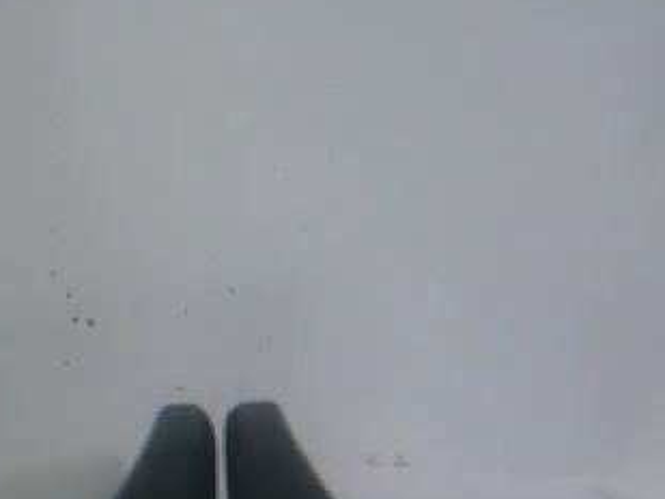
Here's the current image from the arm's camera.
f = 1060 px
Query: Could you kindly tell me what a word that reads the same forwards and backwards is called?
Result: A palindrome
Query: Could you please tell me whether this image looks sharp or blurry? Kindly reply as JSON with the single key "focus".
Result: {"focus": "blurry"}
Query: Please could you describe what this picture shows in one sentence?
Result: A plain, pale grey surface with small dark specks scattered mostly on the left, and two dark, tapered shapes side by side at the bottom edge.
Query: In this picture, how far from the camera is the spot located at (222, 59) (inches)? Use a full sentence.
Result: From where the picture was taken, the spot located at (222, 59) is about 23.9 inches away.
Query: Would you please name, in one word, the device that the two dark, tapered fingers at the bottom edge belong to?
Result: Gripper
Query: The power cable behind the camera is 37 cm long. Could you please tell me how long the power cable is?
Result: The power cable is 37 cm long.
